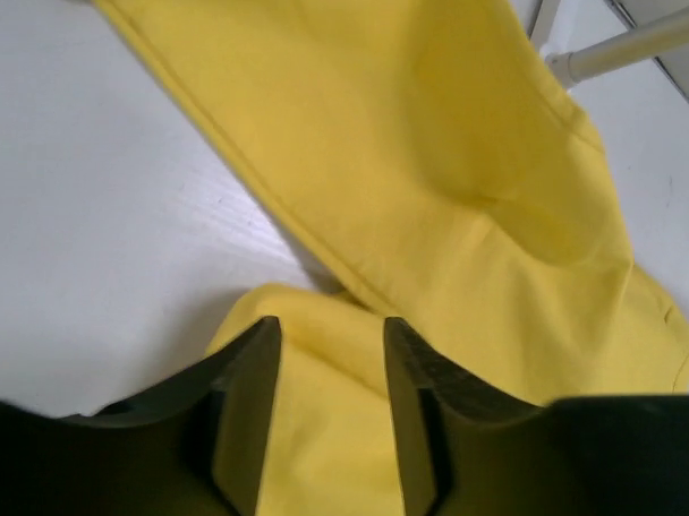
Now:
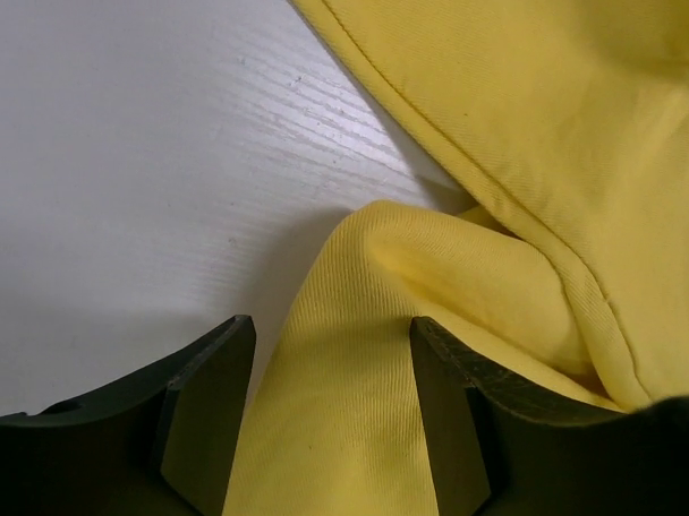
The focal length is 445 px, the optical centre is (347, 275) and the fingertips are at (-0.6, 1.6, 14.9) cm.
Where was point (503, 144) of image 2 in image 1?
[361, 247]
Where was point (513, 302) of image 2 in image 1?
[367, 356]
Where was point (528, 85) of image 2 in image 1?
[379, 210]
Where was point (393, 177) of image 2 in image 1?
[286, 268]
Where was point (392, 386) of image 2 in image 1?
[277, 413]
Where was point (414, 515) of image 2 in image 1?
out of view
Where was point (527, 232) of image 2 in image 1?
[377, 307]
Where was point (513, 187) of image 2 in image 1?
[367, 275]
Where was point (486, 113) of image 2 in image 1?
[350, 227]
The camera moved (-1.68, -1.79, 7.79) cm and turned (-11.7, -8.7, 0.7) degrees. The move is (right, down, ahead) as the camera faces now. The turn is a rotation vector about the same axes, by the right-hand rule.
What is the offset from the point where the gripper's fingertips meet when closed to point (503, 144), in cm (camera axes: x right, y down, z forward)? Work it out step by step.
In image 1: (361, 247)
Lens distortion: small
Corrected for the turn = (361, 247) rotated by (11.7, 8.7, -0.7) degrees = (431, 151)
Shift in x = 431 - 503 = -72 px
Pixels from centre = 431 - 347 = 84 px
Depth = (focal length * move right - pixels from centre * move ahead) / shift = (445 * (-1.68) - 84 * 7.79) / (-72) = (-747.6 - 654.36) / (-72) = -1401.96 / (-72) = 19.5 cm
Right of the camera = (x - centre x) * depth / focal length = (503 - 347) * 19.5 / 445 = 6.8 cm
Down from the camera = (y - centre y) * depth / focal length = (144 - 275) * 19.5 / 445 = -5.7 cm
From the fingertips = (right, down, depth) - fingertips = (6.8, -5.7, 19.5) - (-0.6, 1.6, 14.9) = (7.4, -7.3, 4.6) cm
Between the fingers? no
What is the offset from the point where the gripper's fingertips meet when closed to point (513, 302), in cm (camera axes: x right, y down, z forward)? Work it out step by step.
In image 1: (367, 356)
Lens distortion: small
Corrected for the turn = (367, 356) rotated by (11.7, 8.7, -0.7) degrees = (436, 264)
Shift in x = 436 - 513 = -77 px
Pixels from centre = 436 - 347 = 89 px
Depth = (focal length * move right - pixels from centre * move ahead) / shift = (445 * (-1.68) - 89 * 7.79) / (-77) = (-747.6 - 693.31) / (-77) = -1440.91 / (-77) = 18.7 cm
Right of the camera = (x - centre x) * depth / focal length = (513 - 347) * 18.7 / 445 = 7.0 cm
Down from the camera = (y - centre y) * depth / focal length = (302 - 275) * 18.7 / 445 = 1.1 cm
From the fingertips = (right, down, depth) - fingertips = (7.0, 1.1, 18.7) - (-0.6, 1.6, 14.9) = (7.6, -0.5, 3.8) cm
Between the fingers? no
